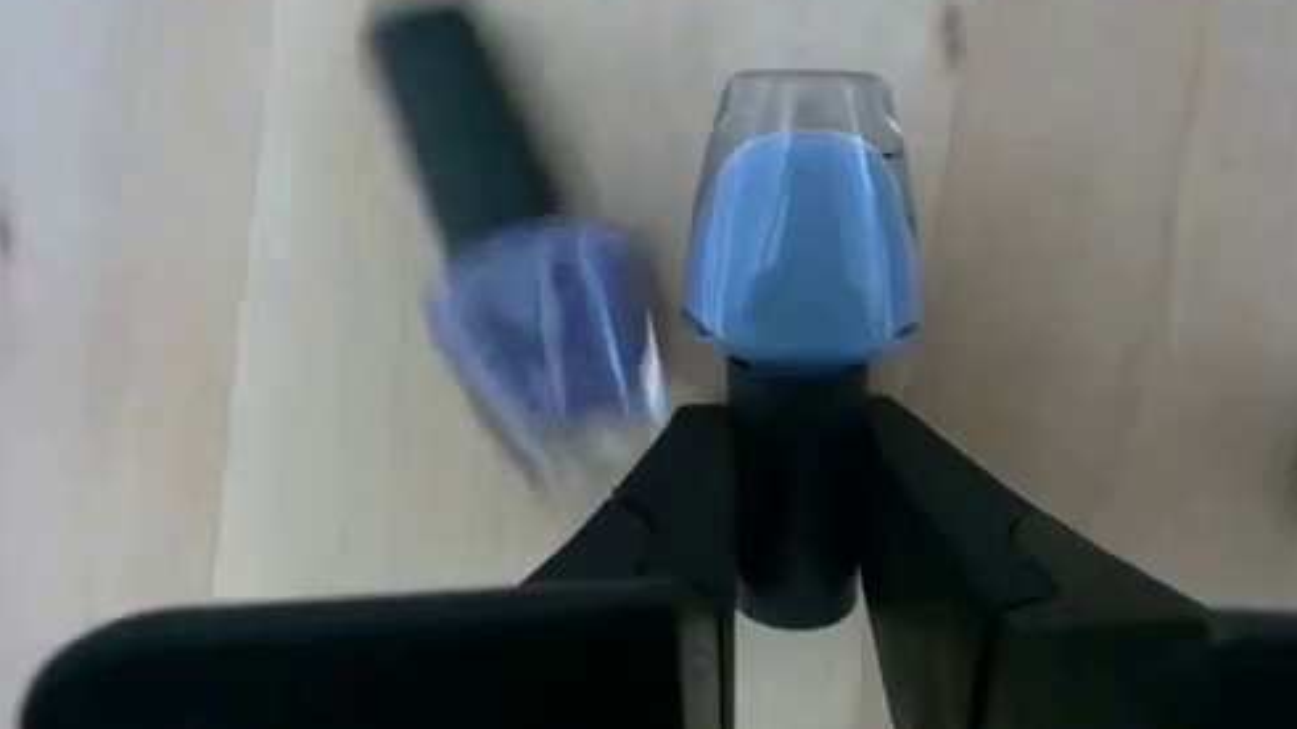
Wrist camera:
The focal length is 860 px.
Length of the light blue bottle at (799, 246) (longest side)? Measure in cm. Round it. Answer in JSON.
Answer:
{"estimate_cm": 3}
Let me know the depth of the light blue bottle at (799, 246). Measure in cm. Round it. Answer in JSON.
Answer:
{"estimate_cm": 8}
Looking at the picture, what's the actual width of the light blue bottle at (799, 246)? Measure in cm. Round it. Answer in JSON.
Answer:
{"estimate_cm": 2}
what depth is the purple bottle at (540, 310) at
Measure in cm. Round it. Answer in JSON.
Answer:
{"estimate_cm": 10}
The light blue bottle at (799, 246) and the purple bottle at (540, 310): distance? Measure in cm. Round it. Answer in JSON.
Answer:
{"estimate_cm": 4}
